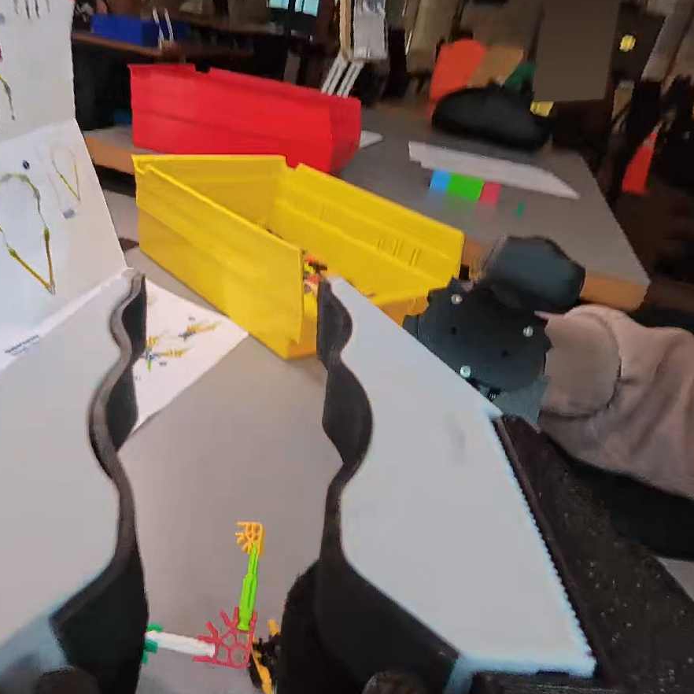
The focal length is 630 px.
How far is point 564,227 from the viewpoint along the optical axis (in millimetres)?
957

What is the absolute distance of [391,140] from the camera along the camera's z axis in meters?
1.385

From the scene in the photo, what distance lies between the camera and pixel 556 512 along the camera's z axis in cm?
8.4

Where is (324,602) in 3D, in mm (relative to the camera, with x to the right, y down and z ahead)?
(-3, 32, 80)

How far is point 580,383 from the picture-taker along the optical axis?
471 mm

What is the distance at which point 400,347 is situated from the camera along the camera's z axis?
0.372 feet

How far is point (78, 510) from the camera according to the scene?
0.242 ft

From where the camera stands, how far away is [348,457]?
0.107m

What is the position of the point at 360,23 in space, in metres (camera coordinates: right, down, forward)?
(0.015, -0.575, 1.153)

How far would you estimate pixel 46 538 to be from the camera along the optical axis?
0.229 ft

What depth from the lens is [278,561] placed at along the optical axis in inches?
13.49
